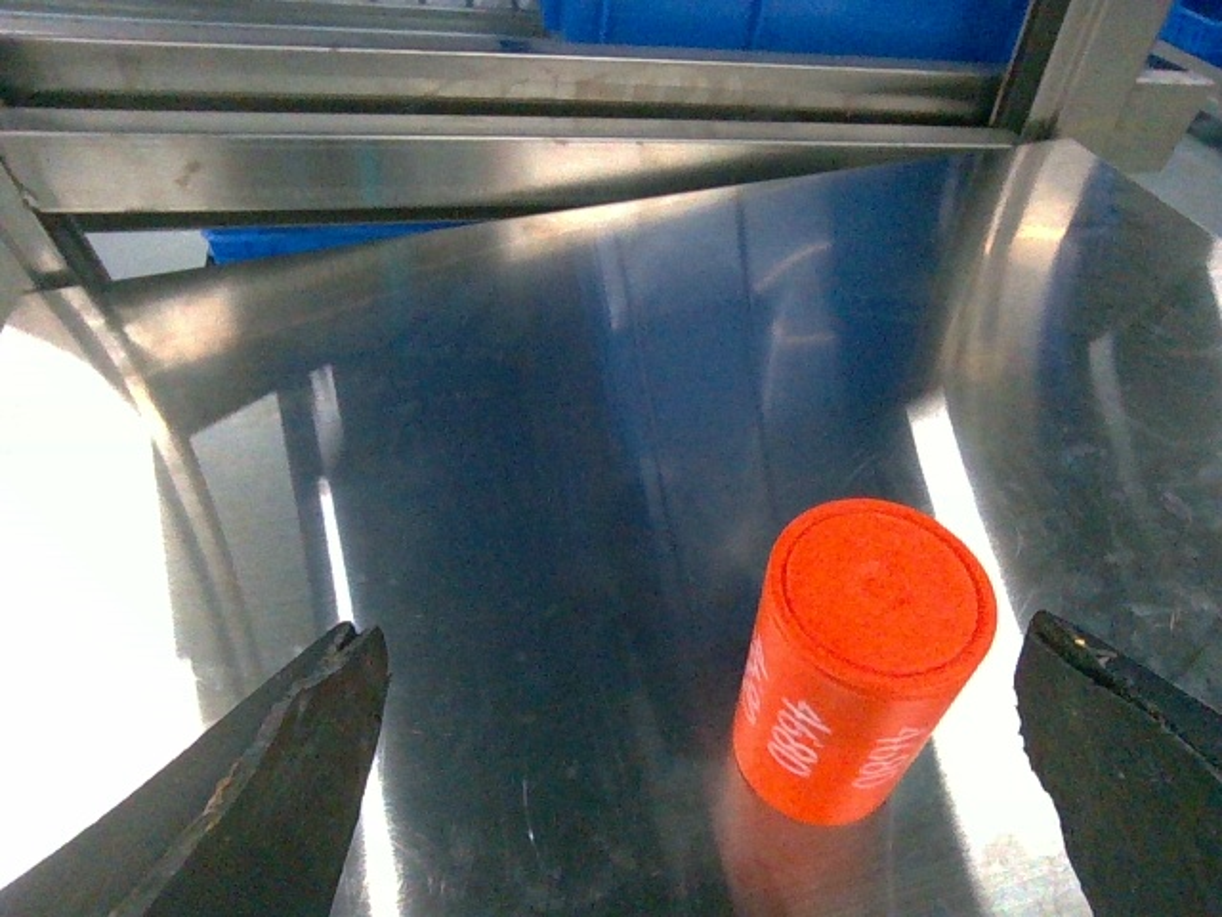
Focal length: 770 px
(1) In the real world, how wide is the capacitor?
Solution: 42 millimeters.
